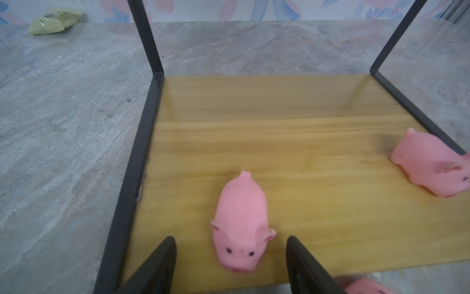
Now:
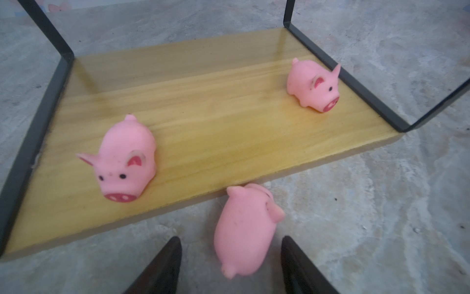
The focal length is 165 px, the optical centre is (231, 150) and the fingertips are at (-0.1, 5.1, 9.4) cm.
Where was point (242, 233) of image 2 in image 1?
out of view
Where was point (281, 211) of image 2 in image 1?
out of view
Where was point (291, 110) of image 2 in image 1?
[399, 185]
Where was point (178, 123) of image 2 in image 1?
[274, 176]
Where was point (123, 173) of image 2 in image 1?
[253, 250]
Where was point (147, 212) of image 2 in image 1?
[256, 286]
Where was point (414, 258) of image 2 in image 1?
out of view
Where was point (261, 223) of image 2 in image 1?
out of view
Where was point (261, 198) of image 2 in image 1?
out of view
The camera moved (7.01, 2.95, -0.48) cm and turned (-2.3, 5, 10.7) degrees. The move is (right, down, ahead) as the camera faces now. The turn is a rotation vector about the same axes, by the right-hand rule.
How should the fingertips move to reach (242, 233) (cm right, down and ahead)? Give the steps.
In image 1: out of view, so can't triangulate
Estimated depth ≈ 8.2 cm
Right of the camera ≈ 0.6 cm
Down from the camera ≈ 3.9 cm
From the fingertips = (right, down, depth) - fingertips = (0.6, 3.9, 8.2) - (-0.1, 5.1, 9.4) = (0.7, -1.2, -1.2) cm
Between the fingers? maybe
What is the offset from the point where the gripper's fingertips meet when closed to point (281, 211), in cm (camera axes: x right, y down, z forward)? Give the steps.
In image 1: out of view, so can't triangulate
Estimated depth ≈ 8.6 cm
Right of the camera ≈ 2.6 cm
Down from the camera ≈ 3.0 cm
From the fingertips = (right, down, depth) - fingertips = (2.6, 3.0, 8.6) - (-0.1, 5.1, 9.4) = (2.7, -2.1, -0.8) cm
Between the fingers? no
